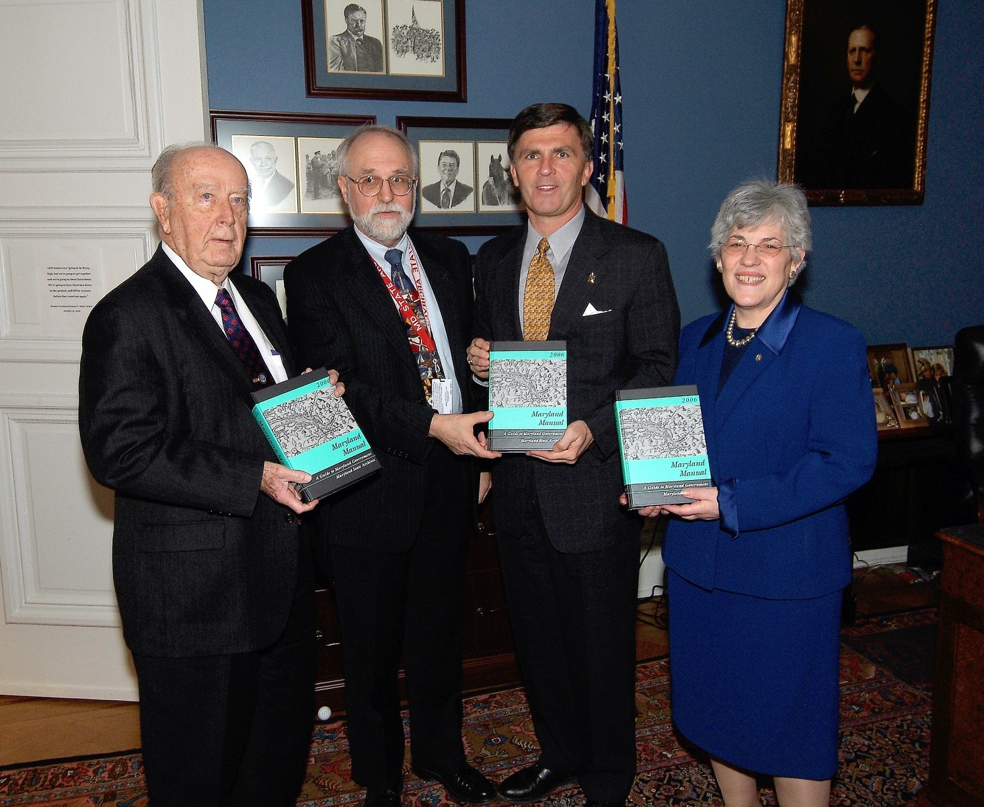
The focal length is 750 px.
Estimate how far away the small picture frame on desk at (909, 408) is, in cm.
389.6
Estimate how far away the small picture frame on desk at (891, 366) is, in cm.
397.9
